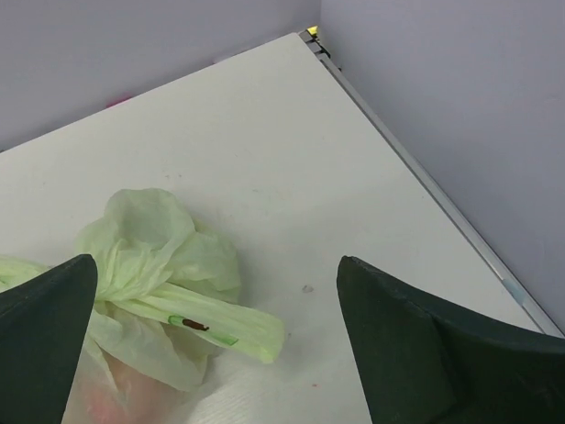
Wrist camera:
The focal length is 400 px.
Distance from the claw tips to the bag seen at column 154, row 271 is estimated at 179 millimetres.
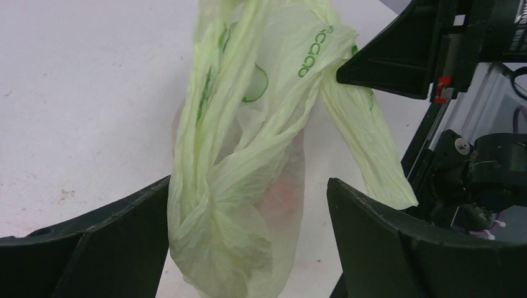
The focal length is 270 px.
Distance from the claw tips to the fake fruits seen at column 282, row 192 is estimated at 230 millimetres.
